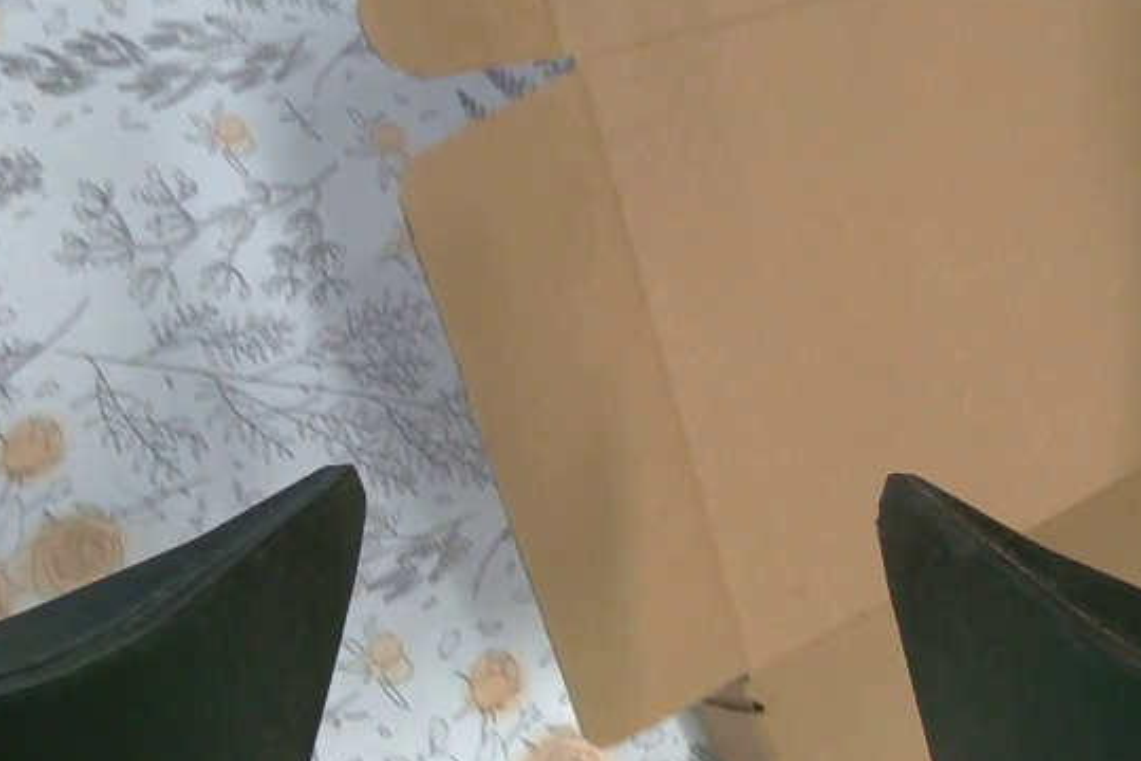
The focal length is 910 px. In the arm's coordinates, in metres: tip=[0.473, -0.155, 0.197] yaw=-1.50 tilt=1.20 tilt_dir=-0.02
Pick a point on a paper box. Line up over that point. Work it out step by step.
Paper box: pixel (966, 182)
Spot straight below the gripper: (554, 549)
Gap right in the picture ~ 0.119 m
Gap up in the picture ~ 0.112 m
Picture right, in the arm's axes = (cos(yaw), sin(yaw)) = (cos(-1.50), sin(-1.50)) = (0.071, -0.997)
Picture up, in the arm's axes = (-sin(yaw), cos(yaw)) = (0.997, 0.071)
Move = gap right * picture right + gap up * picture up = 0.119 * (0.071, -0.997) + 0.112 * (0.997, 0.071) = (0.120, -0.111) m
New position = tip + move = (0.473, -0.155) + (0.120, -0.111) = (0.593, -0.266) m
Distance to move = sqrt(0.120**2 + (-0.111)**2) = 0.163 m
Lined up to begin with (within 0.02 m)? 0.163 >= 0.02, so no
